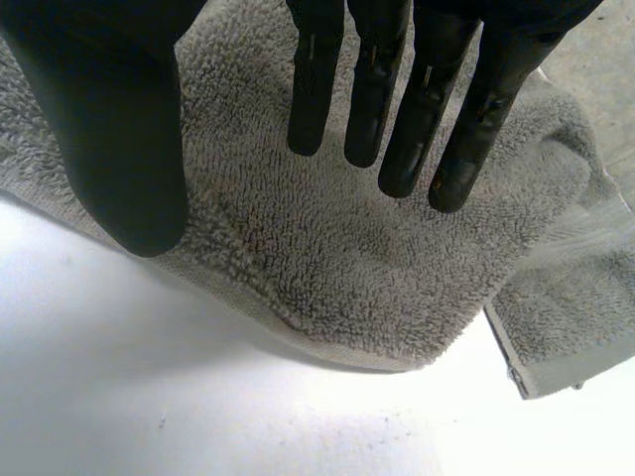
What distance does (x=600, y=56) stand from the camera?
59.6cm

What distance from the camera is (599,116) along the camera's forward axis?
590 millimetres

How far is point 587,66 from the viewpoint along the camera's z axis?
0.609 meters

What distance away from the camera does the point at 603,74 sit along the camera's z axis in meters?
0.590

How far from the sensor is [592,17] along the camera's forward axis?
61.0 cm

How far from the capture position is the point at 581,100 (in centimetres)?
60.9
